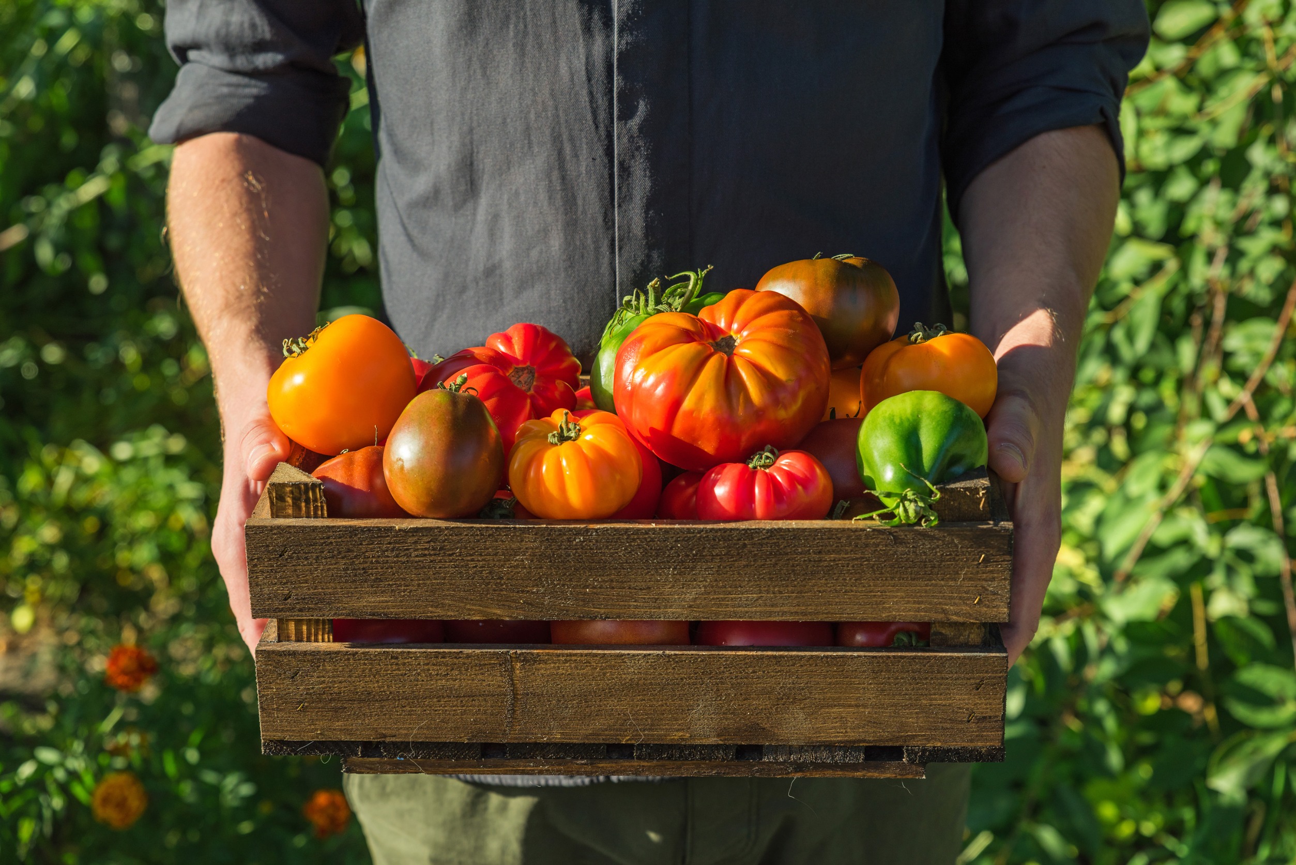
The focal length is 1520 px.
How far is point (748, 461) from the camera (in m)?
0.765
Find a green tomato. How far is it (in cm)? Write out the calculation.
Position in the image: (918, 450)
Opposite edges: (875, 491), (964, 405)
Size in the image = sqrt((964 - 875)^2 + (491 - 405)^2) = 124 px
Actual size: about 5.9 cm
Distance = focal length * actual size / size in the image = 1520 * 5.9 / 124 = 72.3 cm
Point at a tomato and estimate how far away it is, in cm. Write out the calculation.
Position in the image: (722, 379)
Opposite edges: (619, 407), (826, 353)
Size in the image = sqrt((826 - 619)^2 + (407 - 353)^2) = 214 px
Actual size: about 10.8 cm
Distance = focal length * actual size / size in the image = 1520 * 10.8 / 214 = 76.7 cm
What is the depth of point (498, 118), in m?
0.915
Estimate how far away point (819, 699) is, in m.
0.751
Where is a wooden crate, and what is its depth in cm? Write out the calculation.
Position in the image: (630, 682)
Opposite edges: (262, 641), (1003, 651)
Size in the image = sqrt((1003 - 262)^2 + (651 - 641)^2) = 741 px
Actual size: about 36.3 cm
Distance = focal length * actual size / size in the image = 1520 * 36.3 / 741 = 74.5 cm
